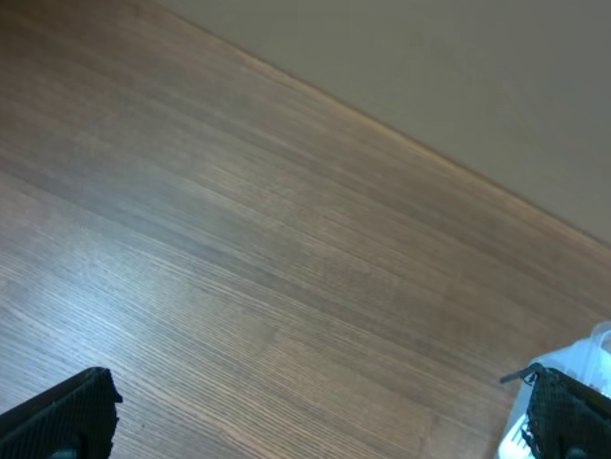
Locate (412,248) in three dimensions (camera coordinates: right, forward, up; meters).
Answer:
(0.114, 0.459, -0.020)

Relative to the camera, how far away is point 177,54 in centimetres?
51.7

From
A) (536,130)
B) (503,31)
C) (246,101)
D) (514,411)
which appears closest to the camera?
(503,31)

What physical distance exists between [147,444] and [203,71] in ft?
1.29

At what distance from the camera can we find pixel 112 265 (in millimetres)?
396

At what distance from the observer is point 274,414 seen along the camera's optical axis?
364mm

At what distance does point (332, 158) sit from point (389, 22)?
0.15m

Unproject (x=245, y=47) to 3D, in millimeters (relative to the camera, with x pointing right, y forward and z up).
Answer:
(-72, 530, 220)

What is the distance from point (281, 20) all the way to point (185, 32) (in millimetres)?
135

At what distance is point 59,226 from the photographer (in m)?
0.40

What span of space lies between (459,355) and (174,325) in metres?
0.27

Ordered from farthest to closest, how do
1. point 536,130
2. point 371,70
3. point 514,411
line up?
point 371,70 → point 536,130 → point 514,411

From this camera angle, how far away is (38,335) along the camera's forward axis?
361mm

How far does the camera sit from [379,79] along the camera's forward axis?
1.560 feet

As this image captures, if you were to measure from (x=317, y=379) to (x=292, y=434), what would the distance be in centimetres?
5.0

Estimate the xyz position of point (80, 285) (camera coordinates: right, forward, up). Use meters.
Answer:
(-0.195, 0.384, -0.049)

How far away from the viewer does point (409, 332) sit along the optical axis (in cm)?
41.7

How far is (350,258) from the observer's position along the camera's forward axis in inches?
17.33

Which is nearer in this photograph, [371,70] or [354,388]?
[354,388]

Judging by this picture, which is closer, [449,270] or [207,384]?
[207,384]

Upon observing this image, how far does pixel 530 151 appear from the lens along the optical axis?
457 mm

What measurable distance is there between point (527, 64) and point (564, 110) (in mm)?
61

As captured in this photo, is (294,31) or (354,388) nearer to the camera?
(354,388)
